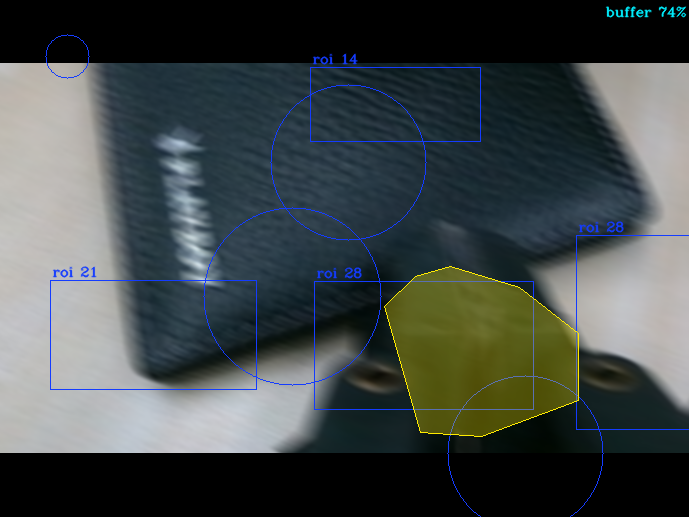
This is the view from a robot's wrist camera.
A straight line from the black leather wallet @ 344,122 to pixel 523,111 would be 36 millimeters long.
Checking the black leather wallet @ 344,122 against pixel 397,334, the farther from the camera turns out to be the black leather wallet @ 344,122.
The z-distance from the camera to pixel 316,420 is 62 millimeters.
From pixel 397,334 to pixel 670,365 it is 65 millimeters.
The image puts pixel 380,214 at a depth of 111 millimeters.
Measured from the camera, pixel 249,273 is 108 millimeters away.
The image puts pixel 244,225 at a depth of 112 millimeters.
